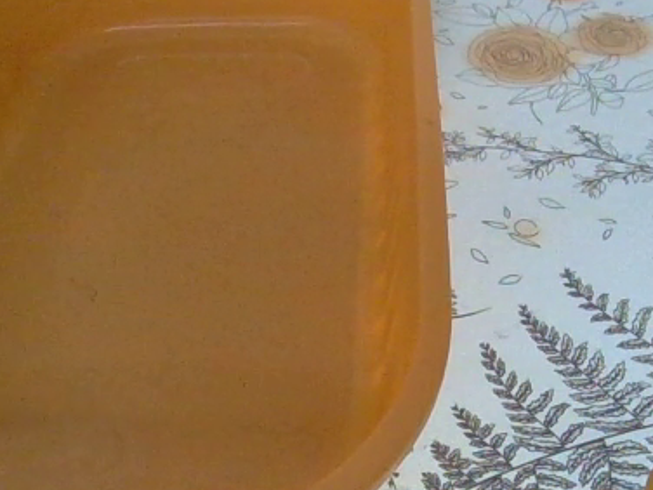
From the viewpoint of this photo, the surface at (85,365) is 18.7 cm away.
The z-distance from the camera to the surface at (6,91) is 24.7 cm.
The actual distance between the surface at (240,35) and the surface at (282,478) is close to 18.7 cm.
The surface at (452,416) and the surface at (478,374) are 1.5 cm apart.
The picture puts the surface at (452,416) at a depth of 17.8 cm.
